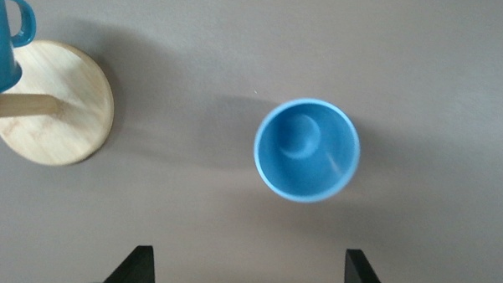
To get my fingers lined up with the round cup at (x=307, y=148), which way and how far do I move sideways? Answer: 5.0 centimeters to the right or so.
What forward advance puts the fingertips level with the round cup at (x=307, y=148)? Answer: 19.3 centimeters more.
